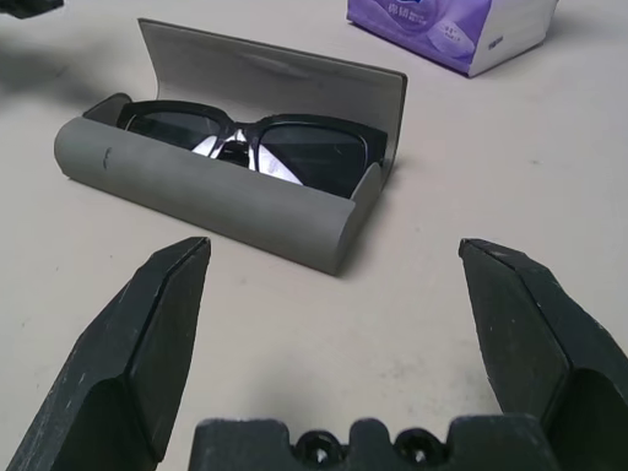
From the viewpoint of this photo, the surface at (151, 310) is 88 mm away.
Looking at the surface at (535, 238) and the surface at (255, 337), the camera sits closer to the surface at (255, 337).
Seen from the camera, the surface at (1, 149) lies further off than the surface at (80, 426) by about 184 mm.
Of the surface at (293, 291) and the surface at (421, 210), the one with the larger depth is the surface at (421, 210).
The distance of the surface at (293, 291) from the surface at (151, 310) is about 112 mm.
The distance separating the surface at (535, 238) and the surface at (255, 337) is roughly 134 mm.
